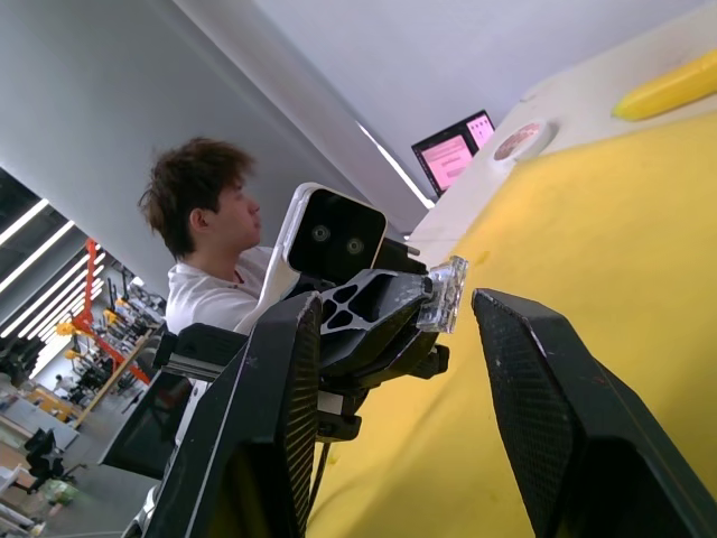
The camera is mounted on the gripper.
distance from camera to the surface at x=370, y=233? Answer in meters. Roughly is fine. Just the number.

0.22

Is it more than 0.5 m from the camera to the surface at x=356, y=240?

No.

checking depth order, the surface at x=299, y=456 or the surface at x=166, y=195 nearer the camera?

surface at x=299, y=456

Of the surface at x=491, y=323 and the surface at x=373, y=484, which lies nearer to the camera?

surface at x=491, y=323

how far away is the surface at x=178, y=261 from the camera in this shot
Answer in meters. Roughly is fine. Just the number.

0.99

